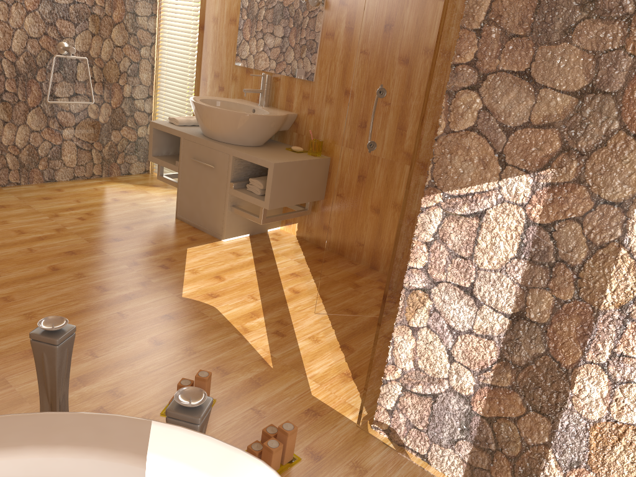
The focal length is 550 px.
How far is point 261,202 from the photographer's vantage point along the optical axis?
10.1 ft

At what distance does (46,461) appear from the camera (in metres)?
0.69

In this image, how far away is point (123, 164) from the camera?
4.29m

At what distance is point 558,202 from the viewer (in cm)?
135

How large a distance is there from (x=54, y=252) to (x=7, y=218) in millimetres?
569

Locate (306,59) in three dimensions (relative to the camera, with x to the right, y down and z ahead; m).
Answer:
(-0.07, -1.08, 3.32)

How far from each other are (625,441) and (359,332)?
131cm

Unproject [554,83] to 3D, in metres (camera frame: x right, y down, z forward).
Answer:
(0.56, -0.37, 1.31)

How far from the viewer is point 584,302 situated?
1.35 m

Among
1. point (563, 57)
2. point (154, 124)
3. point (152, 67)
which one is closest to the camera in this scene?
point (563, 57)

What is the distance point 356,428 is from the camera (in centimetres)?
188

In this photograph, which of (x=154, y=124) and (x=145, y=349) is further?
(x=154, y=124)

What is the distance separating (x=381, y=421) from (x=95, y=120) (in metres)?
3.19

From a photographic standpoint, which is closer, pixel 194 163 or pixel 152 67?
pixel 194 163

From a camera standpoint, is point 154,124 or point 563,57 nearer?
point 563,57

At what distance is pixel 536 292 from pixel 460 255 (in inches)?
8.8

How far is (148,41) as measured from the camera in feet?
13.5

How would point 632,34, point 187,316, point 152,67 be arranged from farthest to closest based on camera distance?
1. point 152,67
2. point 187,316
3. point 632,34

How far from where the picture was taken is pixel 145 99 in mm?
4249

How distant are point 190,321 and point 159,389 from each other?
1.64 ft

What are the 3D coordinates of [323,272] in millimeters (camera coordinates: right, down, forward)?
(24, 154, 2507)

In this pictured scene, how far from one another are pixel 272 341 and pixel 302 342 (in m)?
0.13

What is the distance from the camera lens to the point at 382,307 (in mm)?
1740
